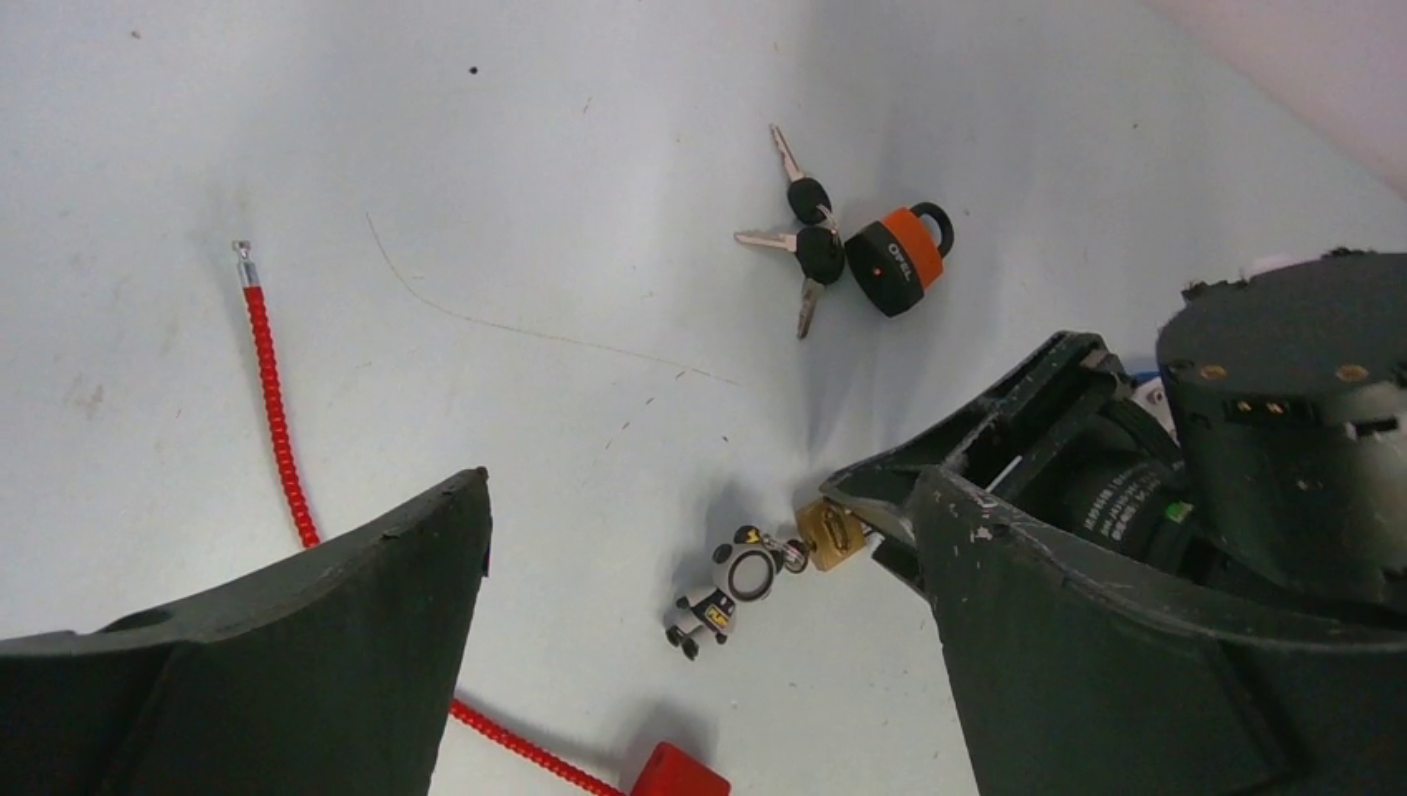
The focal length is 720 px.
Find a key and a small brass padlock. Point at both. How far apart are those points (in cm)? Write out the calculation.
Key: at (808, 198), depth ≈ 35.4 cm
Small brass padlock: at (828, 526), depth ≈ 32.8 cm
Difference across the image ≈ 15.8 cm
Depth difference = 35.4 − 32.8 = 2.6 cm
Distance = √(difference across the image² + depth difference²) = √(15.8² + 2.6²) = 16.0 cm
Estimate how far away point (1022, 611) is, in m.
0.10
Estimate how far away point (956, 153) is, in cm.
42.0
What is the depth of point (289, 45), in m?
0.27
